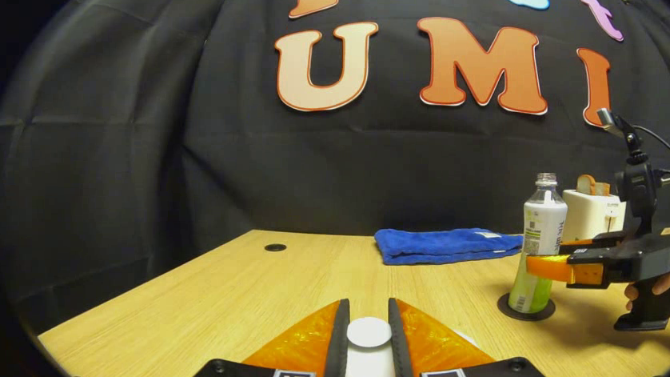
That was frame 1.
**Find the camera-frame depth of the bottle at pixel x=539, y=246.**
0.249 metres

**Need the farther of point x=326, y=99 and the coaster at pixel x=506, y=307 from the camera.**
Point x=326, y=99

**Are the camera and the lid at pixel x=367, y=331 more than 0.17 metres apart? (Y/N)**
N

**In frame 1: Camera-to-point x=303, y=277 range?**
0.475 metres

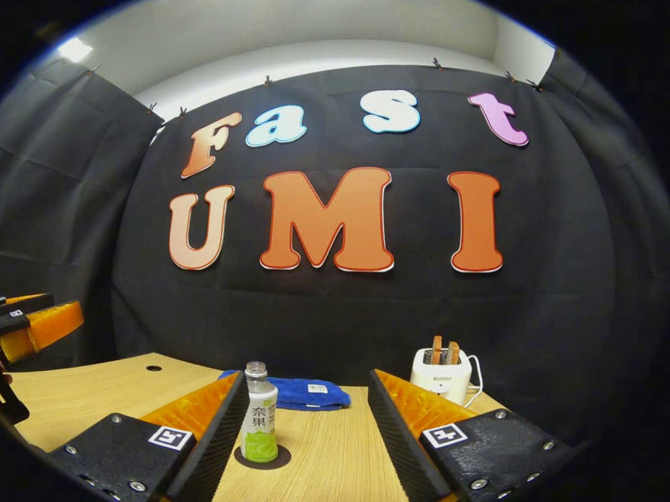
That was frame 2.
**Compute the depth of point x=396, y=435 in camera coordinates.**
0.073 metres

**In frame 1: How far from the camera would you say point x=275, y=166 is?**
0.747 metres

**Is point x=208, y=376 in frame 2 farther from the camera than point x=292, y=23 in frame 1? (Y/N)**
N

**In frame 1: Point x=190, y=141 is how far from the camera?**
0.765 metres

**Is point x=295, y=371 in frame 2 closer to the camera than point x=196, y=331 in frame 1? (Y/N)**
N

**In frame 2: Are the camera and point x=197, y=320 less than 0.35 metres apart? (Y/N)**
N

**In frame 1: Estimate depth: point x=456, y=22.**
0.543 metres

